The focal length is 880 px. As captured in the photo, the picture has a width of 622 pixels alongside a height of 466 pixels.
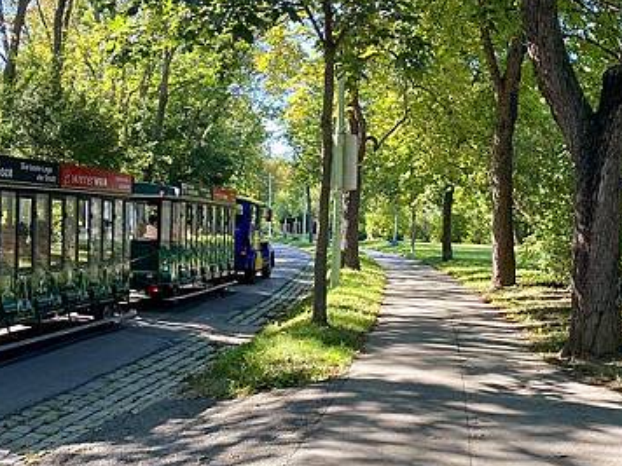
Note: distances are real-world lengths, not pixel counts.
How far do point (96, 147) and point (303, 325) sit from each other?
13371mm

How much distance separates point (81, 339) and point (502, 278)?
12.3 m

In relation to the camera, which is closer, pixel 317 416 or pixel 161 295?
pixel 317 416

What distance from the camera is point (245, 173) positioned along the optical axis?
5331 cm

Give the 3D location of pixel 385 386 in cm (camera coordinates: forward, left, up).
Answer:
(989, -84, -174)

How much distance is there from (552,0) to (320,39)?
4572mm

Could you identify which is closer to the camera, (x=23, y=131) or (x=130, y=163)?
(x=23, y=131)

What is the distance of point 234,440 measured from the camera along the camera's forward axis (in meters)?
7.97

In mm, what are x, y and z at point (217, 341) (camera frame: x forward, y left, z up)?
(17180, 1807, -2105)

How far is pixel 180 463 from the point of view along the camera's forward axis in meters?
7.43

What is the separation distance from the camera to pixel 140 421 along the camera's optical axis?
9.53 metres

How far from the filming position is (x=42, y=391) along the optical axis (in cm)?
1188

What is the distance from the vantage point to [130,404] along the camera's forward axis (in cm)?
1112

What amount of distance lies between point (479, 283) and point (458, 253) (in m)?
32.7

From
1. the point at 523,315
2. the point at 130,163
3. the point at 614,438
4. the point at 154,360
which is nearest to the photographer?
the point at 614,438

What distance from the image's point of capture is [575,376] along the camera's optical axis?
10.5 metres

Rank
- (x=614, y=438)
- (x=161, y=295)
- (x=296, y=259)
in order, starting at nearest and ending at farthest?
(x=614, y=438) < (x=161, y=295) < (x=296, y=259)

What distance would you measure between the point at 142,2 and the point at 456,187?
2589 centimetres

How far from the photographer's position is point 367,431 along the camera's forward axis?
780cm

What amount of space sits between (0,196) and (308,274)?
25148 millimetres

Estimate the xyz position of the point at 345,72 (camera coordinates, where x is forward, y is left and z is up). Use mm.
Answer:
(14218, -552, 2573)

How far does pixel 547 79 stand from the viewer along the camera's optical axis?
1161 cm

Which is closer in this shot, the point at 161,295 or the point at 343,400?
the point at 343,400
